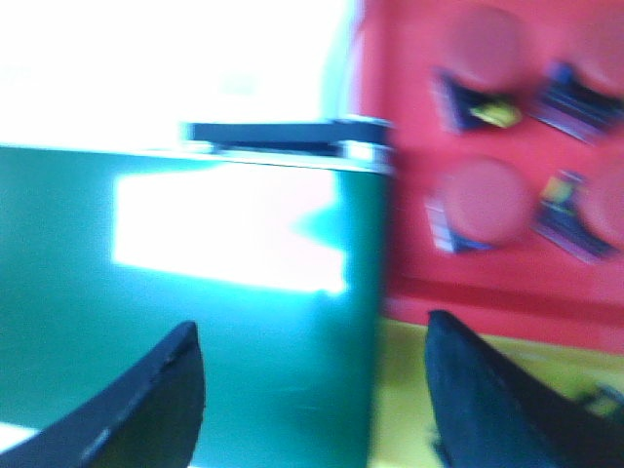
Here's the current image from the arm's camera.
What's the left-right and up-down distance between where the gripper is pointing and the red button seen at (488, 200)?
Options: 7.6 centimeters right, 0.5 centimeters up | 7.6 centimeters left, 0.5 centimeters up

7.6 centimeters right, 0.5 centimeters up

Along the approach axis, how far is the red button seen at (488, 200) ahead of the jaws?
Options: 34.1 centimeters | 10.5 centimeters | 18.9 centimeters | 61.4 centimeters

10.5 centimeters

My fingers vs the red tray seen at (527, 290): how far apart, left to right?
Options: 12.2 centimeters right | 12.2 centimeters left

12.2 centimeters right

